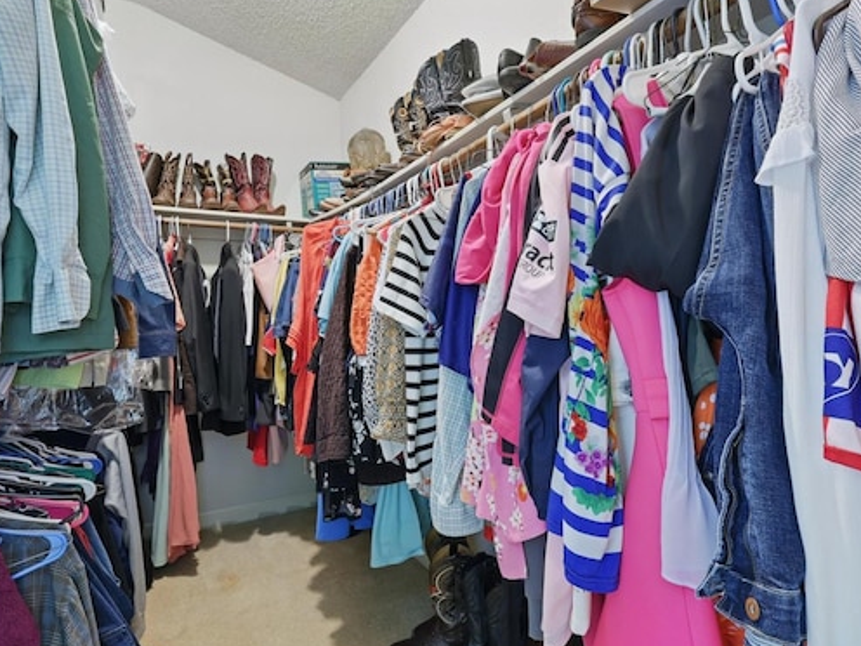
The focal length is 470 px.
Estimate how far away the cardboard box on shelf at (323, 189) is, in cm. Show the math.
Opposite edges: (316, 161), (316, 216)
True size ≈ 30.7 cm
Apparent size = 216 − 161 = 55 px
Distance = focal length × true size ÷ apparent size = 470 × 30.7 ÷ 55 = 262.3 cm
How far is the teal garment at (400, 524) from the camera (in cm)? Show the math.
Opposite edges: (398, 482), (398, 564)
True size ≈ 28.5 cm
Apparent size = 564 − 482 = 82 px
Distance = focal length × true size ÷ apparent size = 470 × 28.5 ÷ 82 = 163.4 cm
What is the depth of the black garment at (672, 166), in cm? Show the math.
Opposite edges: (715, 53), (655, 292)
True size ≈ 30.5 cm
Apparent size = √((715 − 655)² + (292 − 53)²) = 246 px
Distance = focal length × true size ÷ apparent size = 470 × 30.5 ÷ 246 = 58.3 cm
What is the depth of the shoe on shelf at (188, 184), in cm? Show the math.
Opposite edges: (188, 154), (188, 208)
True size ≈ 28.2 cm
Apparent size = 208 − 154 = 54 px
Distance = focal length × true size ÷ apparent size = 470 × 28.2 ÷ 54 = 245.4 cm
